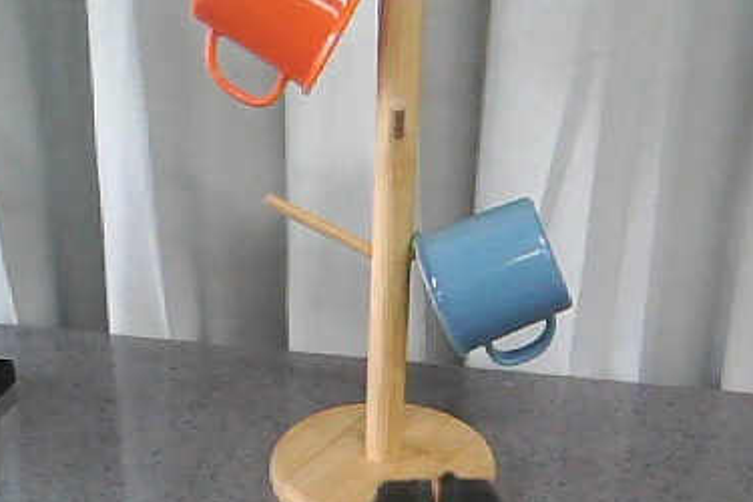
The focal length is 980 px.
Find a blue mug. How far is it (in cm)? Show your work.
Pixel: (488, 270)
Opposite edges: (435, 312), (555, 265)
Apparent size = sqrt((555 - 435)^2 + (312 - 265)^2) = 129 px
True size: about 6.6 cm
Distance from the camera = focal length * true size / apparent size = 980 * 6.6 / 129 = 50.1 cm
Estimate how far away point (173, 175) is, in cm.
70.2
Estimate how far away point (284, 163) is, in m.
0.711
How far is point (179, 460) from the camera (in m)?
0.584
